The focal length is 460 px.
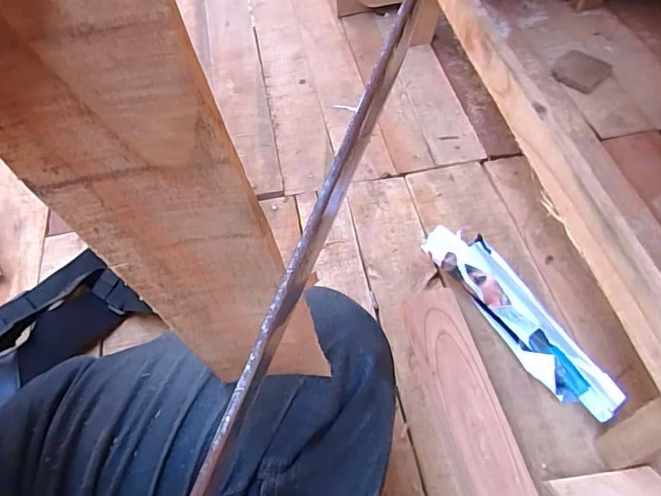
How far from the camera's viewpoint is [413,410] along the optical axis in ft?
1.683

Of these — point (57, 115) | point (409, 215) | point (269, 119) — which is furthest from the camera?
point (269, 119)

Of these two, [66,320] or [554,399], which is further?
[66,320]

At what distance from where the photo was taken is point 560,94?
0.774m

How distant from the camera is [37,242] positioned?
0.652m

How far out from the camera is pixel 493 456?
1.502 ft

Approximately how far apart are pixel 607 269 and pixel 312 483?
303 millimetres

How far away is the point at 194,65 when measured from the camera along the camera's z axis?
13.0cm

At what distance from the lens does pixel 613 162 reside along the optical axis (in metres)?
0.688

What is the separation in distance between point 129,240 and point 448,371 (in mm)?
399

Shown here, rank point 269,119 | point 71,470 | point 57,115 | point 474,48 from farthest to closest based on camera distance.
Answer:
point 269,119 → point 474,48 → point 71,470 → point 57,115

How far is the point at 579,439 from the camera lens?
1.615ft

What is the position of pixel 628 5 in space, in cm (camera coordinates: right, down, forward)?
(55.5, -45.1, 86.8)

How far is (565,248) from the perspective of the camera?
2.036 feet

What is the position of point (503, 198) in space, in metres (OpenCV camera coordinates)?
(0.249, -0.071, 0.670)

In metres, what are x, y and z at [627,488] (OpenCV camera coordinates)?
(0.286, 0.232, 0.455)

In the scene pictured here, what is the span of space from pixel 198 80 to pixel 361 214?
1.741 feet

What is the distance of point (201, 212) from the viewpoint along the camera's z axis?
18.4cm

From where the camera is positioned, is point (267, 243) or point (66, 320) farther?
point (66, 320)

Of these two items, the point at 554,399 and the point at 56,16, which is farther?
the point at 554,399

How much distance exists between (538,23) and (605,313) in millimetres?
596

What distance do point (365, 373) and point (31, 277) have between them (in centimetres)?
53.6

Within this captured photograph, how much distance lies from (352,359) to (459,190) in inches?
17.25
